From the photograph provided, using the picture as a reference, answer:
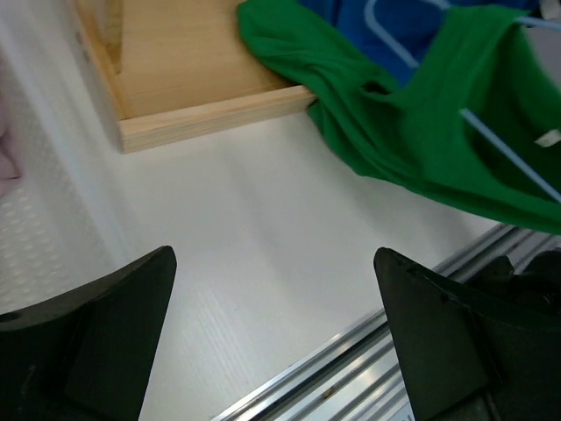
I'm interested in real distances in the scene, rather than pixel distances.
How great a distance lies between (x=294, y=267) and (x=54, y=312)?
369 mm

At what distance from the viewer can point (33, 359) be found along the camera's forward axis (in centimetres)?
6.5

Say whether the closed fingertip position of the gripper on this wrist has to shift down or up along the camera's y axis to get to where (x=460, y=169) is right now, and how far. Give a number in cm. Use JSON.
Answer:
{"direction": "up", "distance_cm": 6.6}

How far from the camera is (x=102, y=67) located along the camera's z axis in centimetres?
34.9

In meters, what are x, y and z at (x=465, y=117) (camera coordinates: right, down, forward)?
(0.192, -0.101, 0.353)

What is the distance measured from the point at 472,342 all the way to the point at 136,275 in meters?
0.098

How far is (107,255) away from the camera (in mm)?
354

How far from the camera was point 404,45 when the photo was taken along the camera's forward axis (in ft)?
1.679

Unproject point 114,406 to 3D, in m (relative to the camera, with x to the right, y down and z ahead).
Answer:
(-0.048, 0.055, 0.097)

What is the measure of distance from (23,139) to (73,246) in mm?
121

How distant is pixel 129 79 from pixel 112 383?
0.400m

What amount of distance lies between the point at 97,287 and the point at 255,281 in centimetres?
32.0

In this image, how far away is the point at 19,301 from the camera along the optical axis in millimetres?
311

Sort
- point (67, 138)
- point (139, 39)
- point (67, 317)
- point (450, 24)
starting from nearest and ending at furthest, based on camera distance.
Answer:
1. point (67, 317)
2. point (450, 24)
3. point (67, 138)
4. point (139, 39)

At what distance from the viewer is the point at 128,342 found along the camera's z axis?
0.105 meters

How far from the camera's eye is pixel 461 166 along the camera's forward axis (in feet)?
1.187

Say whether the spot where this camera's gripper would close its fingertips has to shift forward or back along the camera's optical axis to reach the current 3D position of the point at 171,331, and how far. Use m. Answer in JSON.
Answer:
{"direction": "forward", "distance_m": 0.211}

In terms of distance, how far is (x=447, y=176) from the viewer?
0.379 m

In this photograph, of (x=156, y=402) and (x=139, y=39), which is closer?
(x=156, y=402)

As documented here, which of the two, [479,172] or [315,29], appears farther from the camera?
[315,29]

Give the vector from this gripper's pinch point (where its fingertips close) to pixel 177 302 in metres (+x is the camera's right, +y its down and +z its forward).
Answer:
(-0.112, 0.077, 0.221)

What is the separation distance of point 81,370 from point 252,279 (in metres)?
0.334

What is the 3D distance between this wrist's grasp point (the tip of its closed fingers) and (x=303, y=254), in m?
0.302

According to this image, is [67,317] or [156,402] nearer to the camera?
[67,317]

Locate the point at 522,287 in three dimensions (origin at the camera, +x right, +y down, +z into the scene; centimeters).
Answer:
(33.0, 10.1, 46.3)

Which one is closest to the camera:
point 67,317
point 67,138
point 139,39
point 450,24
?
point 67,317

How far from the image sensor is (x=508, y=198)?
13.61 inches
